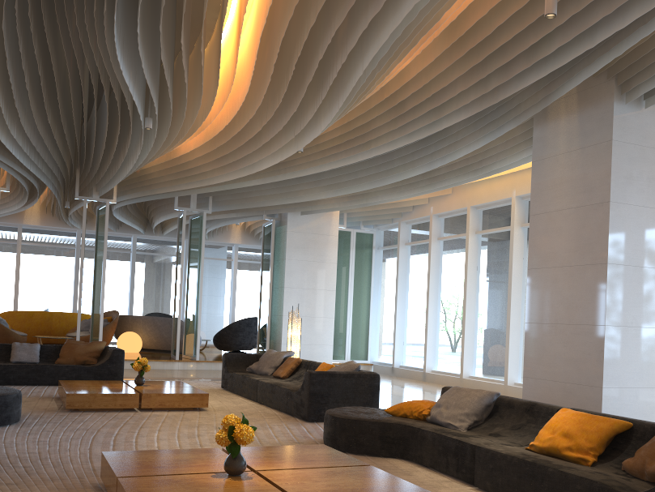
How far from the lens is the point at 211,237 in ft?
74.5

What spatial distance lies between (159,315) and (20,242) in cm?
445

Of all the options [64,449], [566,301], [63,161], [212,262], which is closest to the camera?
[64,449]

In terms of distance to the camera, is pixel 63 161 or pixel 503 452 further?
pixel 63 161

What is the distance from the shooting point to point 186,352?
16.0 m

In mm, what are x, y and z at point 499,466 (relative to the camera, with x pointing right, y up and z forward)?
(1163, -1490, 4722)

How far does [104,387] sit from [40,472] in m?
3.92

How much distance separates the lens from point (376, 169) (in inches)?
474

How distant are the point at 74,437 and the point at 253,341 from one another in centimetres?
1289

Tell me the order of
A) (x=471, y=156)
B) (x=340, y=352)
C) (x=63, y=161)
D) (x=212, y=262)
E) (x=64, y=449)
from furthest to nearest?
(x=212, y=262), (x=340, y=352), (x=63, y=161), (x=471, y=156), (x=64, y=449)

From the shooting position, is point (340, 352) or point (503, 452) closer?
point (503, 452)

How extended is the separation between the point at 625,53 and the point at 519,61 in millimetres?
1044

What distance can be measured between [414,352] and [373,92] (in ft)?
26.9

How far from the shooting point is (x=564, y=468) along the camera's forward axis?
167 inches

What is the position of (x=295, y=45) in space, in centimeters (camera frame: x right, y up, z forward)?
(-32, 202, 753)

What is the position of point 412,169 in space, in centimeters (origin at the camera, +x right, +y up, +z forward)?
(134, 119, 1141)

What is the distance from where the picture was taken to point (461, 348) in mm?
13611

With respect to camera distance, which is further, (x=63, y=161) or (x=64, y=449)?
(x=63, y=161)

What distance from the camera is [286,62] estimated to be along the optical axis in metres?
8.44

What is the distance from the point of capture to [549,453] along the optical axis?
474 centimetres

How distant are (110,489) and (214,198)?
39.3ft

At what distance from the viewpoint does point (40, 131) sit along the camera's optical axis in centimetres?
1105

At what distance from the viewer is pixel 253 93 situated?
9773 millimetres
